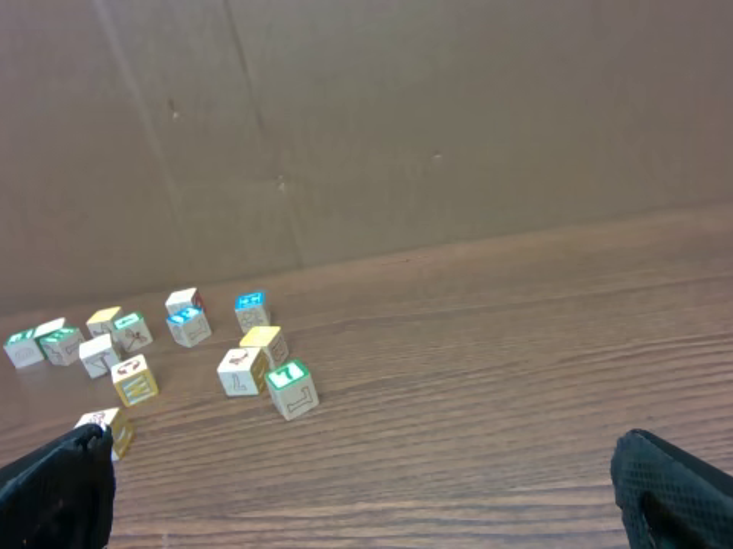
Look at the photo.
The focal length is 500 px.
1. Which half of the picture (left or right) would you mask so that the pale wooden cube at [245, 366] stays visible?
right
2. In the camera view, is neither 'the gripper is right of the pale wooden cube at [245, 366]' nor 'the pale wooden cube at [245, 366] is left of the gripper' false?
yes
